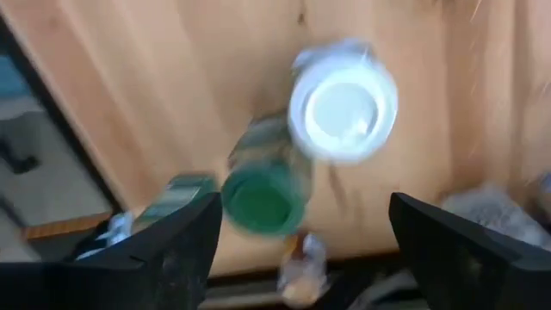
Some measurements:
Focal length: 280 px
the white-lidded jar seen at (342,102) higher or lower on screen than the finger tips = Higher
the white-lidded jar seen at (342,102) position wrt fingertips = 1.5cm to the right, 3.6cm up, 2.3cm forward
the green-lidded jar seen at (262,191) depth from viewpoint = 14.3cm
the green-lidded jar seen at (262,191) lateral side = Left
